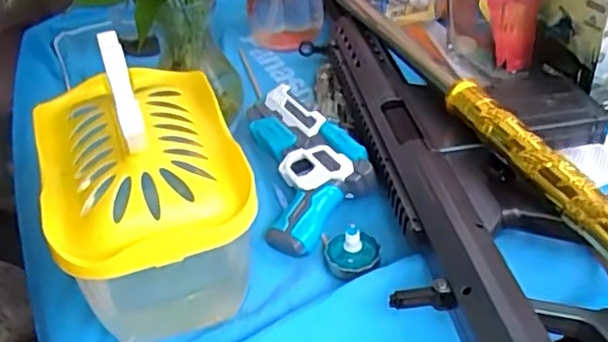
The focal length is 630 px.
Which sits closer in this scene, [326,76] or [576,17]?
[576,17]

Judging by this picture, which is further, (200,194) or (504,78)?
(504,78)

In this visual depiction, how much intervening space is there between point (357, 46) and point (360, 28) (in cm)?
3.1

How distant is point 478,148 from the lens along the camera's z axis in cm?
47.7

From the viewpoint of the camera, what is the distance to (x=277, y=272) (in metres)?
0.462

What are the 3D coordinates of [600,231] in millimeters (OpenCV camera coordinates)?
(170, 35, 362)

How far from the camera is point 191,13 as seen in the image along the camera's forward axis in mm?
523

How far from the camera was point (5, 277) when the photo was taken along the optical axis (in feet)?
2.807

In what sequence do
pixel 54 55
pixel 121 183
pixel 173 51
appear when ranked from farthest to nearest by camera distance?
pixel 54 55 > pixel 173 51 > pixel 121 183

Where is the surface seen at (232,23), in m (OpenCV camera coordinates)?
(-0.086, -0.176, 0.751)

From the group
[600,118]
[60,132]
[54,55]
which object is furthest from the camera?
[54,55]

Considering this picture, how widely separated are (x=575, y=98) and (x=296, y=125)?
23.0 centimetres

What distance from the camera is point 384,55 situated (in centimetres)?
59.4

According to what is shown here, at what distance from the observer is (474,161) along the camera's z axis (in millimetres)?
477

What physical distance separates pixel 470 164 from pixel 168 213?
0.766ft

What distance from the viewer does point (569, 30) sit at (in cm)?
52.1

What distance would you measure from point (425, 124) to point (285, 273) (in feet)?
0.537

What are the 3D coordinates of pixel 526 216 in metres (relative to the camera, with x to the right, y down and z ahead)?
(0.149, 0.031, 0.423)

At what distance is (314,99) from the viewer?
0.618 meters

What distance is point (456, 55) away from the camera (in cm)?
65.3

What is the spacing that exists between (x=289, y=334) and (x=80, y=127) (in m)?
0.194

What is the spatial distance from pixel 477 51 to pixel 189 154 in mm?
372
